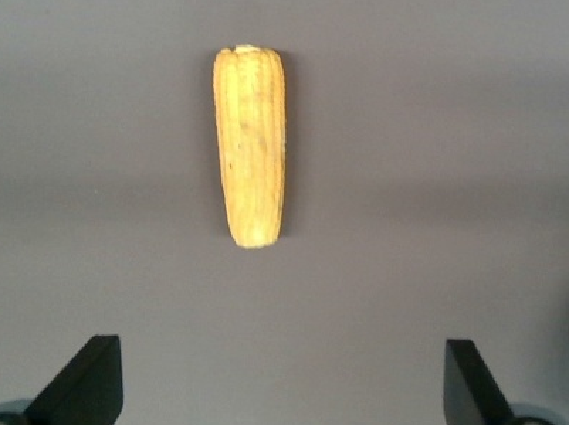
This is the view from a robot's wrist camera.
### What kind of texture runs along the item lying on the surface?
Lengthwise ridges

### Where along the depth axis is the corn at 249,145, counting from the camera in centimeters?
39.4 cm.

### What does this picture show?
A yellow object that looks like an ear of corn lies on a plain grey surface, with two dark gripper fingers at the bottom edge of the view.

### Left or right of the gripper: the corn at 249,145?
Left.

